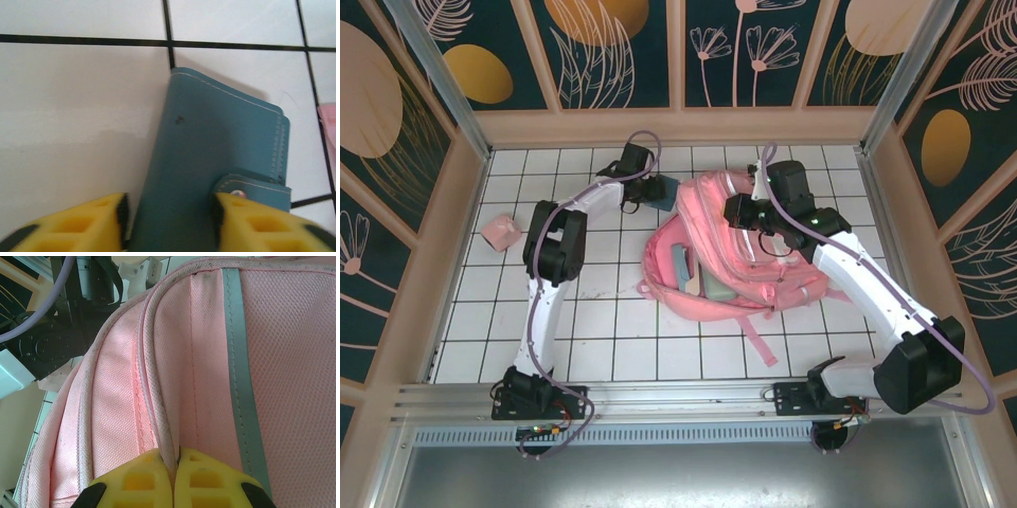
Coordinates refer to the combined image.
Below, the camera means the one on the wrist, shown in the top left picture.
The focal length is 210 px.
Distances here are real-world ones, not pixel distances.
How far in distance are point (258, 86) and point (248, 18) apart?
0.045 m

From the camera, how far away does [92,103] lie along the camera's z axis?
0.099 m

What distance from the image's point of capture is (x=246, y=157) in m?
0.099

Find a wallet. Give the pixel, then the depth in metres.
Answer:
(220, 157), 0.094 metres

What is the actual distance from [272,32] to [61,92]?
133 millimetres

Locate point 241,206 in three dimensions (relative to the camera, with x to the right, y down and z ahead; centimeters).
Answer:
(2.8, 3.0, 7.7)

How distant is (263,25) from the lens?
134mm

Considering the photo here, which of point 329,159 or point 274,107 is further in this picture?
point 329,159

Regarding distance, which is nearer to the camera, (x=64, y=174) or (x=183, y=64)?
(x=64, y=174)

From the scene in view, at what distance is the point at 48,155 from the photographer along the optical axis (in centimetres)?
9.2

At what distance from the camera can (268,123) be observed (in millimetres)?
106

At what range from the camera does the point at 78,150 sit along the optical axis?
95 mm

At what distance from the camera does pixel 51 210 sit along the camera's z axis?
0.293 feet

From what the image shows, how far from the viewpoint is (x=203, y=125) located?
0.093 meters

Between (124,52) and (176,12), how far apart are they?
0.040 metres

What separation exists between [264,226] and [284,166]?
4.9 cm

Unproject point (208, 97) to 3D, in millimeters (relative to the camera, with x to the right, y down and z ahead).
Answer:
(19, -14, 94)

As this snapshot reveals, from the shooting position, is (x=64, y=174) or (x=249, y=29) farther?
(x=249, y=29)
